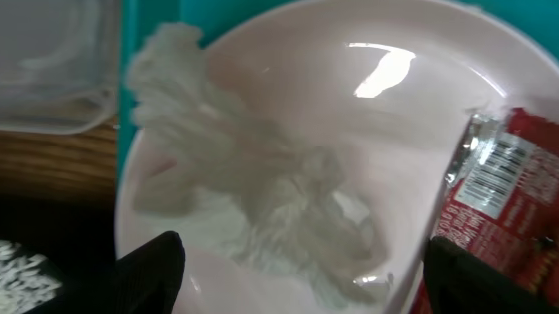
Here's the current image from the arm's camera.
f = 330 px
To be in line with the plate at pixel (368, 67), the fingertips should slide 24mm to the right.
The plate at pixel (368, 67) lies ahead of the gripper tips, along the gripper axis, by 50mm.
